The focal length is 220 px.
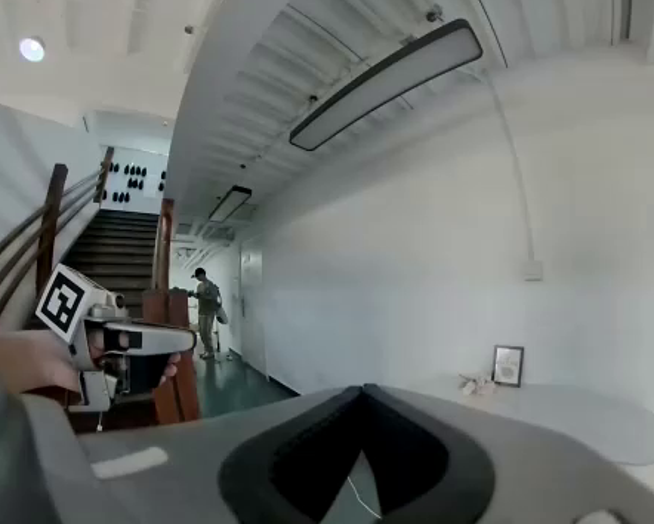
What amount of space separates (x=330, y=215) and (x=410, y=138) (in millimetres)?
995

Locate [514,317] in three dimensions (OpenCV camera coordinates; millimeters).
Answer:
(955, 282, 888)

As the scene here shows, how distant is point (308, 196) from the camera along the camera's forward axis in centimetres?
248.1

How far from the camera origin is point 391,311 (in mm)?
1516

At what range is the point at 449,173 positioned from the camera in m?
1.240

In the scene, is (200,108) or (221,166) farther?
(221,166)

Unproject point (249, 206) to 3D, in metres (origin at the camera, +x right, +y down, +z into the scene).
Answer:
(-1.320, -0.936, 3.723)

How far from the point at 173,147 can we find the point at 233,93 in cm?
64.8

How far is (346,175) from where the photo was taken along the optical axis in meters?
1.996

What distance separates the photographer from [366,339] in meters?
1.676

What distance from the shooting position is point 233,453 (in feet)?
0.170

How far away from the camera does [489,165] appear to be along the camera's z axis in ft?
3.413

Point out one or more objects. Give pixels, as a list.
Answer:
- white oval table (585,419)

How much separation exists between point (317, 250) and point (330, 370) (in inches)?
46.56

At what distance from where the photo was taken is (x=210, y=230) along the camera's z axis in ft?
14.101

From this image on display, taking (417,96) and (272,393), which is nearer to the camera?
(417,96)

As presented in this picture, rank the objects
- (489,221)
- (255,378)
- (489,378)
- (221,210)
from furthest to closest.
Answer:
(255,378), (221,210), (489,221), (489,378)

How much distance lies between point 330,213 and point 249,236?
2.246 metres
